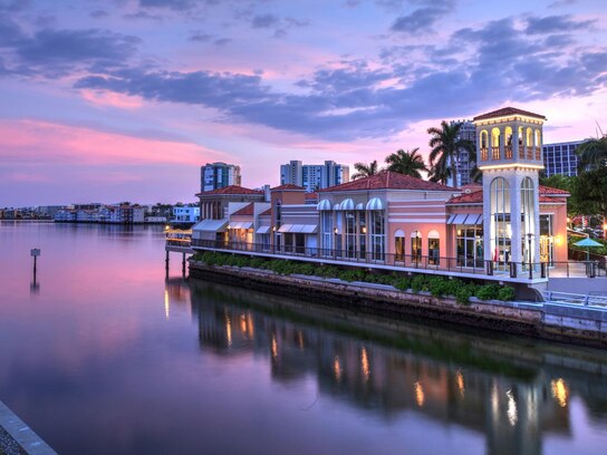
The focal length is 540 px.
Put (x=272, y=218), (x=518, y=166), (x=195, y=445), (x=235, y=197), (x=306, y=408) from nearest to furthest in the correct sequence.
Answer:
(x=195, y=445) < (x=306, y=408) < (x=518, y=166) < (x=272, y=218) < (x=235, y=197)

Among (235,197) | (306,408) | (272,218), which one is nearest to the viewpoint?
(306,408)

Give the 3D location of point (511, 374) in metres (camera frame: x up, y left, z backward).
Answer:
(-5.70, -8.08, -20.92)

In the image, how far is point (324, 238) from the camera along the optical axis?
41.6 m

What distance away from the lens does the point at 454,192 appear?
39136 millimetres

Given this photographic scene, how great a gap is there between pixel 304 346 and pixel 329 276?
12.2 meters

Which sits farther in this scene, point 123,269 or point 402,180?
point 123,269

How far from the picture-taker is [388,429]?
15.5 metres

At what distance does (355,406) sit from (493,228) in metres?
16.2

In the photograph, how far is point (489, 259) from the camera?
29.6 metres

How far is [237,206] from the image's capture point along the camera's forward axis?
5522 centimetres

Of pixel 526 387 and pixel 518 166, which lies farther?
pixel 518 166

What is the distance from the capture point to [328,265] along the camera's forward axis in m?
39.2

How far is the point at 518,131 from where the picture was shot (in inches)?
1133

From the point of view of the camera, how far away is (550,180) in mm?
69919

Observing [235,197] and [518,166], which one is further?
[235,197]

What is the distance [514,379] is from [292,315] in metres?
16.0

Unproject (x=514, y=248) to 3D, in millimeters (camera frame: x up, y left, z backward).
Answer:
(-1100, -11250, -28669)

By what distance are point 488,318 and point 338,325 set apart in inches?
318

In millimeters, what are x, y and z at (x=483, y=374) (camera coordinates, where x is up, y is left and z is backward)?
(-5744, -7048, -21059)

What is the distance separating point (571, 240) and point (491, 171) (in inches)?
636

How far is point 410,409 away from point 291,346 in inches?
388

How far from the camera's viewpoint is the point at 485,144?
3014 cm
